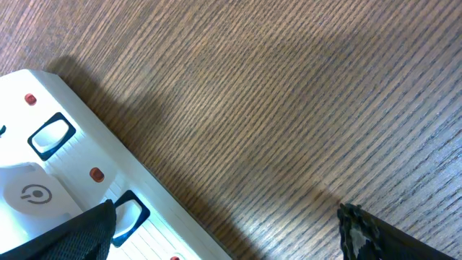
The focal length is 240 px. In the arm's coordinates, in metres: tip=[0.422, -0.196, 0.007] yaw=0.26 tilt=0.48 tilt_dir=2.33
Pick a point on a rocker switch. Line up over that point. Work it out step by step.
Rocker switch: at (129, 215)
Going straight down, the gripper lands at: (237, 201)
Gap right in the image ≈ -0.044 m
Gap up in the image ≈ -0.003 m
Image right, in the arm's axes = (cos(yaw), sin(yaw)) = (cos(0.26), sin(0.26)) = (0.966, 0.257)
Image up, in the arm's axes = (-sin(yaw), cos(yaw)) = (-0.257, 0.966)
Move = gap right × image right + gap up × image up = -0.044 × (0.966, 0.257) + (-0.003) × (-0.257, 0.966) = (-0.042, -0.014) m
Goal = tip + move = (0.422, -0.196) + (-0.042, -0.014) = (0.380, -0.210) m
Distance to move = √((-0.042)² + (-0.014)²) = 0.044 m
Lined up before moving (within 0.02 m)? 0.044 ≥ 0.02, so no
